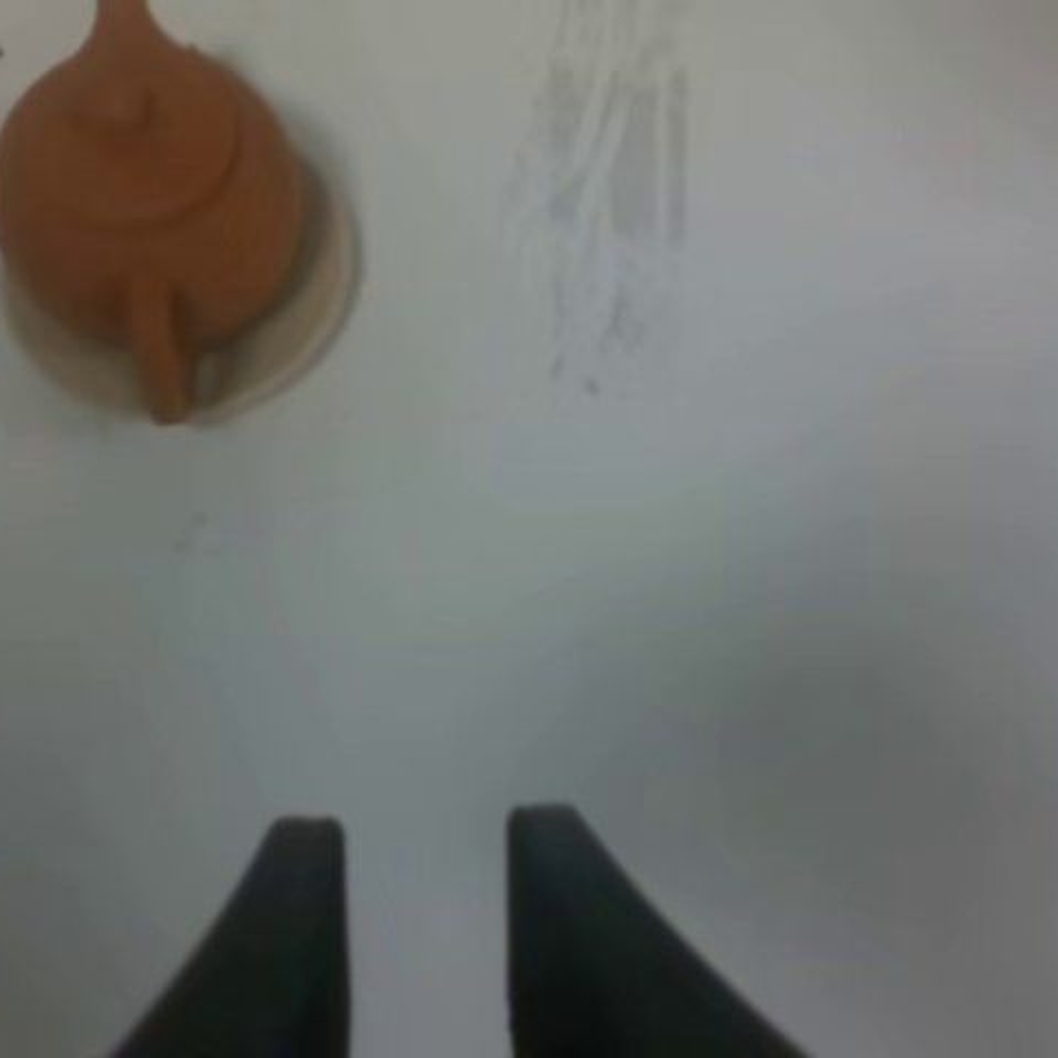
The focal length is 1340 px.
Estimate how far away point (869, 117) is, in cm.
42.8
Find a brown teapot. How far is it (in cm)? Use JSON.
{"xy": [144, 177], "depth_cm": 35.0}
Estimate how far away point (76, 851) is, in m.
0.359
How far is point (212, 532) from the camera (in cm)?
38.8
